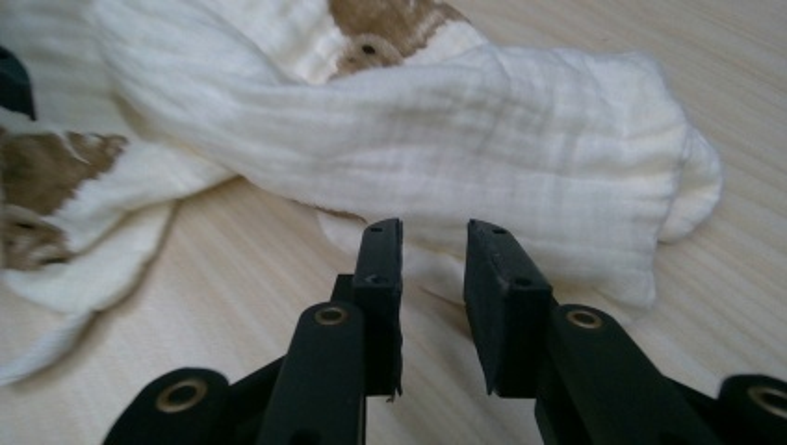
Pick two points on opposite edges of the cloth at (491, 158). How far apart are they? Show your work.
Actual span ~ 22.1 cm
Endpoints: (122, 155), (719, 161)
Apparent span = sqrt((719 - 122)**2 + (161 - 155)**2) = 597 px
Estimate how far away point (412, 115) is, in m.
0.102
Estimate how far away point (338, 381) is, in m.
0.055
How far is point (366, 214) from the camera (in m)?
0.118
